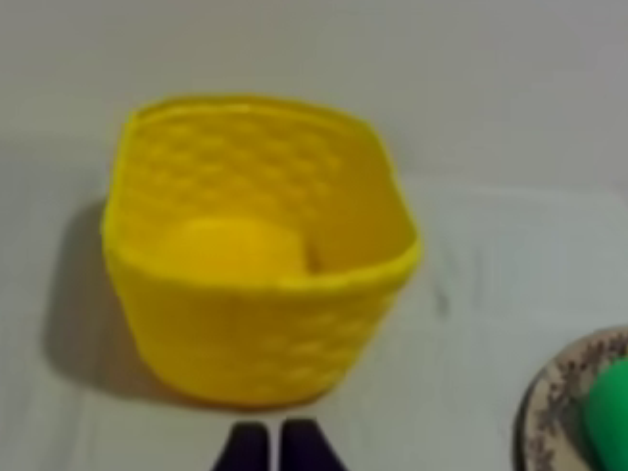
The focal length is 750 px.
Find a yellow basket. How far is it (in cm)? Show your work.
Pixel: (252, 320)
Endpoints: (102, 226), (407, 277)
Span in pixels = √((407 − 102)² + (277 − 226)²) = 309 px
True span ≈ 17.9 cm
Distance from the camera = focal length × true span / span in pixels = 750 × 17.9 / 309 = 43.4 cm
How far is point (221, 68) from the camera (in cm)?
67.3
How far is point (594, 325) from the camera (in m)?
0.573
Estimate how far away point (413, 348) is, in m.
0.536
